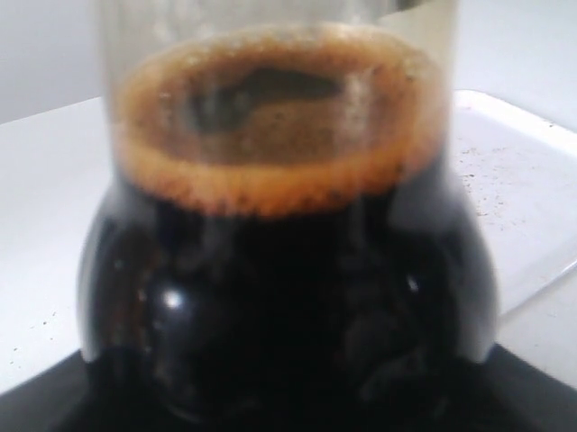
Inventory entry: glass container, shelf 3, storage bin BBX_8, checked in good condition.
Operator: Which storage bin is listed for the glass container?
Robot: The glass container is listed in storage bin BBX_8.
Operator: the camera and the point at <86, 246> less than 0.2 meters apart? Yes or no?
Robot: no
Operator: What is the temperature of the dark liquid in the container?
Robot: Can't tell from the photo.
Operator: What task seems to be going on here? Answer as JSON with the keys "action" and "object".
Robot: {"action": "holding", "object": "clear container of dark liquid"}
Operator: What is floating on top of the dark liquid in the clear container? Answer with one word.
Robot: Foam
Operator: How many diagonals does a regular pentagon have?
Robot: Five diagonals
